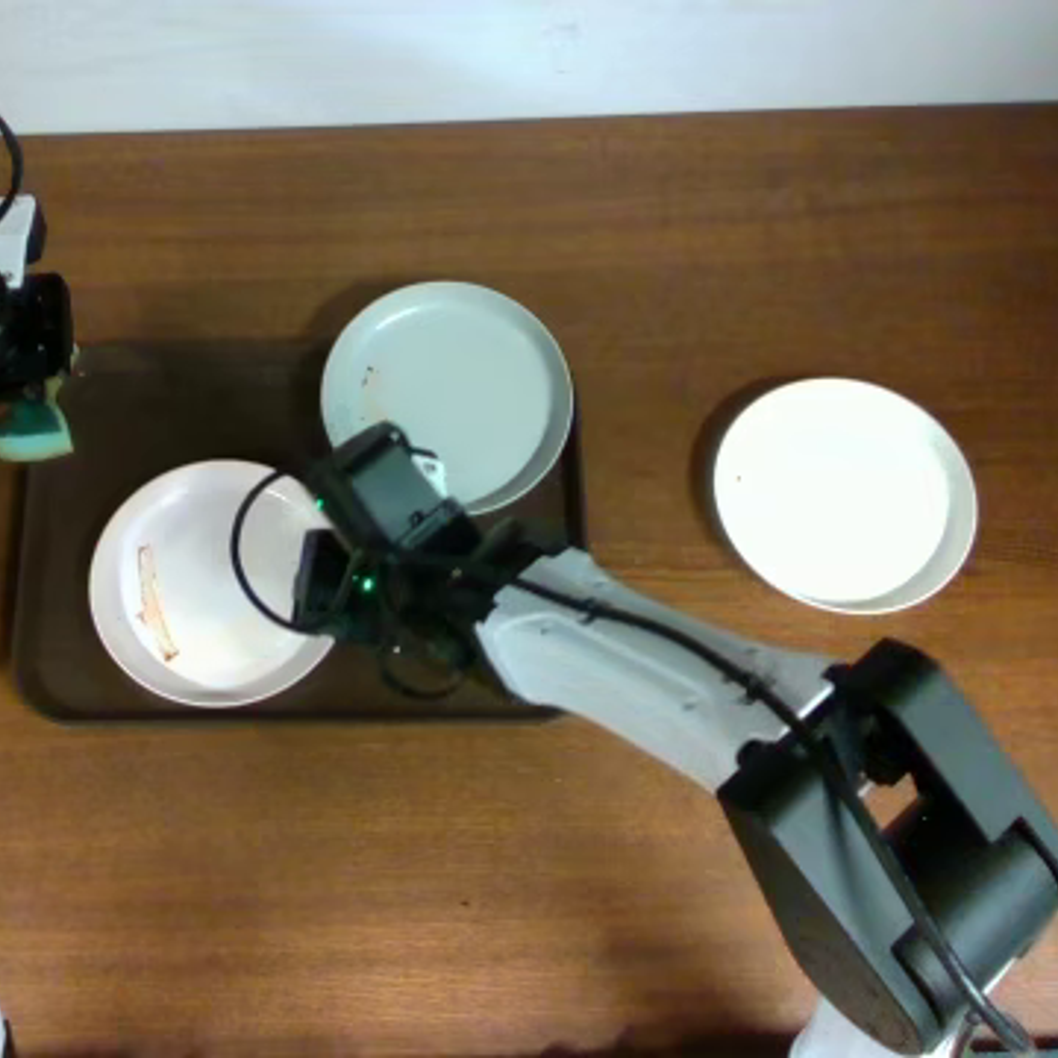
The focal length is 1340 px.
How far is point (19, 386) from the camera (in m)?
0.802
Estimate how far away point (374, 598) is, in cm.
78.5
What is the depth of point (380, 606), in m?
0.780
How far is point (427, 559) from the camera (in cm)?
69.8
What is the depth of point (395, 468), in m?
0.693
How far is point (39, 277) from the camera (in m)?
0.796
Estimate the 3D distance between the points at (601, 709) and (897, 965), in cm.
16.9
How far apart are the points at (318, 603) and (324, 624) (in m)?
0.013
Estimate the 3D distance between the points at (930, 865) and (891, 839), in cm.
2.0
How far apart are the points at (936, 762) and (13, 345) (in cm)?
54.0
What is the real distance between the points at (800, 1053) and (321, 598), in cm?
35.5
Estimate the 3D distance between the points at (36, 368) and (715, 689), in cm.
44.6
